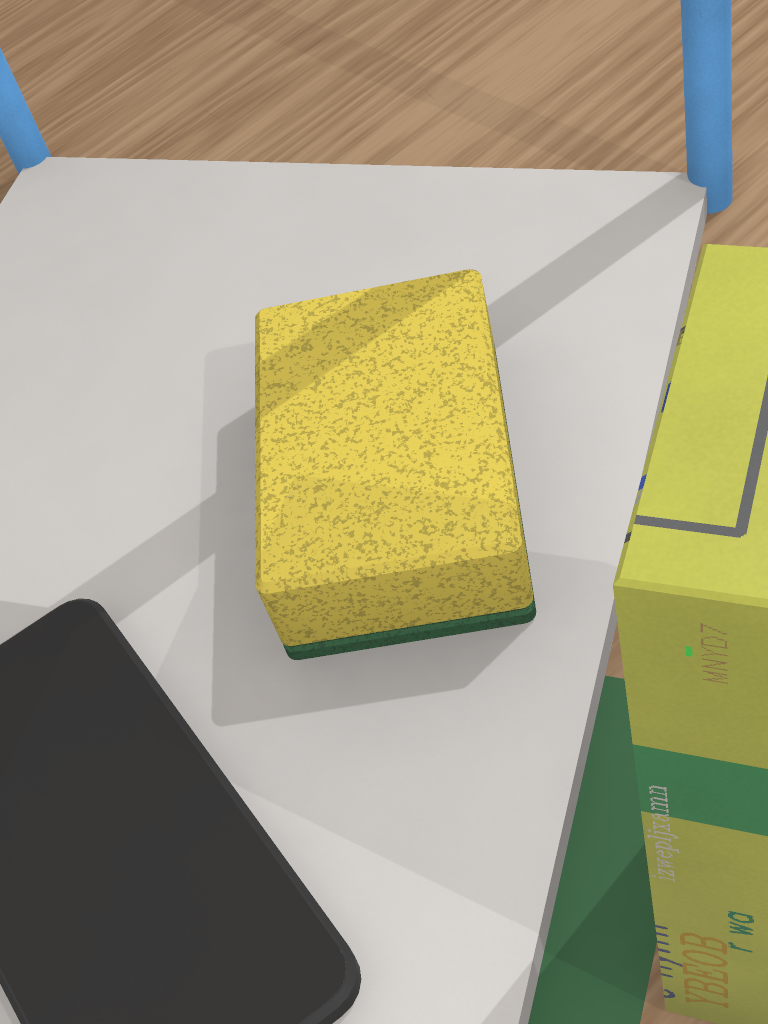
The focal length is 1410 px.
- Please give distance of the sponge @ column 385, row 470 from the spot at column 560, row 898. No need to be exact.
- Approximately 114 mm
- What's the camera's distance to the sponge @ column 385, row 470? No need to be exact.
- Approximately 361 mm
- Which one is closer to the lens, the spot at column 450, row 36 or the spot at column 724, row 551, in this image?
- The spot at column 724, row 551
- Depth of the spot at column 334, row 825 from the viewer? No need to be exact.
- Approximately 340 mm
- Which is closer to where the photo was taken from, the spot at column 470, row 90 or the spot at column 684, row 530?
- The spot at column 684, row 530
- Give an estimate of the distance between the spot at column 450, row 36 and the spot at column 724, row 551. No need to be exact.
- Approximately 420 mm
- depth from camera for the spot at column 427, row 708
No need to be exact.
- Approximately 355 mm
